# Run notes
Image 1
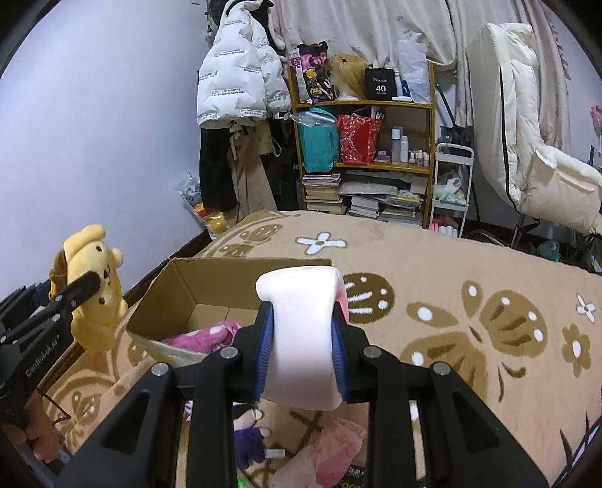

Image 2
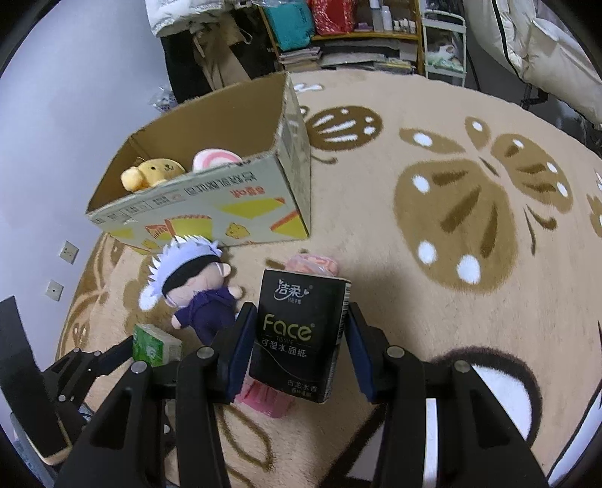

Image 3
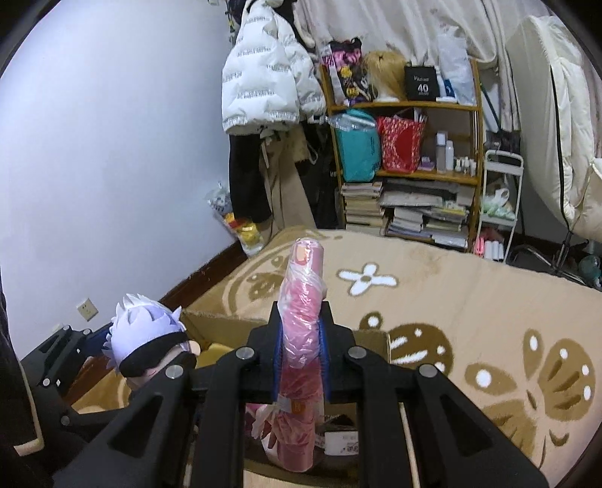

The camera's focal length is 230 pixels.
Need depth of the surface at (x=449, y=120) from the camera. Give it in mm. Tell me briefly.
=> The surface at (x=449, y=120) sits 846 millimeters from the camera.
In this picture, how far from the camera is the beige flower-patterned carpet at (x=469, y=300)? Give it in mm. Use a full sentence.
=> The depth at the beige flower-patterned carpet at (x=469, y=300) is 312 millimeters.
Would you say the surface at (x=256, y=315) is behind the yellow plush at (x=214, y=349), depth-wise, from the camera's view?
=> Yes.
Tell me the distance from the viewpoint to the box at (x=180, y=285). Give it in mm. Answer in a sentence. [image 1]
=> The distance from the camera to the box at (x=180, y=285) comes out to 343 millimeters.
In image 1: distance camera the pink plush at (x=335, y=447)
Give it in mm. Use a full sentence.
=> Relative to the camera, the pink plush at (x=335, y=447) sits at a depth of 170 millimeters.
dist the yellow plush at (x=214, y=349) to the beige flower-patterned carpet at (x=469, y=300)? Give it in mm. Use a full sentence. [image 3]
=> The straight-line distance between the yellow plush at (x=214, y=349) and the beige flower-patterned carpet at (x=469, y=300) is 411 millimeters.
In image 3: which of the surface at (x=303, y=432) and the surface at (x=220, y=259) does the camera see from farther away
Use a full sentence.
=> Comparing how far the surface at (x=303, y=432) and the surface at (x=220, y=259) are from the camera, the farther is the surface at (x=220, y=259).
